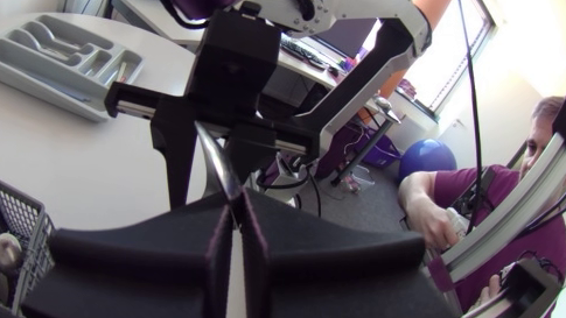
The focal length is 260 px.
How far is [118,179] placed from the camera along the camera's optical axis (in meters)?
0.36

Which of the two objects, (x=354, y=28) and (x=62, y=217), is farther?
(x=354, y=28)

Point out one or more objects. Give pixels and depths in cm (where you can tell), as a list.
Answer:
- spoon [215, 161]
- organizer [67, 44]: 43.5 cm

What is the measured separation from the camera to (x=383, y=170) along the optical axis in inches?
112.74

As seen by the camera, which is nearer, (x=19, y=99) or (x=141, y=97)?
(x=141, y=97)

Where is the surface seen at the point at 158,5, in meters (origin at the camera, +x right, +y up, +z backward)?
(-0.579, 0.733, -1.004)

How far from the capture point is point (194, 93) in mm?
160

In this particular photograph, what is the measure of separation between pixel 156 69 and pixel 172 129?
0.59 metres

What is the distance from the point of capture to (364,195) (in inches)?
88.13

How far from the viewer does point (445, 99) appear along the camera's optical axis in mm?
3083

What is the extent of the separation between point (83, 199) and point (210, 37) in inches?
12.73

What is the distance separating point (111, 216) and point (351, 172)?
2.00 meters

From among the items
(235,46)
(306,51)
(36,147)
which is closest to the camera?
(235,46)

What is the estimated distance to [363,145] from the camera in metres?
2.15

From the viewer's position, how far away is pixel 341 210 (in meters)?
1.90

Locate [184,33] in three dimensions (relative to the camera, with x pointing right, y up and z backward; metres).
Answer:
(-0.380, 0.499, -0.911)

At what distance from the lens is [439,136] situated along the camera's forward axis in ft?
9.94

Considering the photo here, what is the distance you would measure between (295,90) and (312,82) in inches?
6.94
